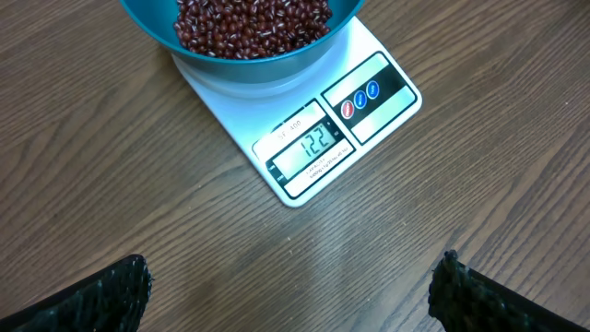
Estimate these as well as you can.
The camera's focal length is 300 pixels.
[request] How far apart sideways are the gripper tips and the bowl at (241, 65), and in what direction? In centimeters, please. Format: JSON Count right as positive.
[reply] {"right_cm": -3}
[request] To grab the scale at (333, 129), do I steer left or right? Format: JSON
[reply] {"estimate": "right"}
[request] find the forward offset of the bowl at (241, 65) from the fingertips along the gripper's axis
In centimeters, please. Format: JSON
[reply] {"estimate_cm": 11}
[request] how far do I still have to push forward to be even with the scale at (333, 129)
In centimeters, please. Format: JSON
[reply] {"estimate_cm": 17}
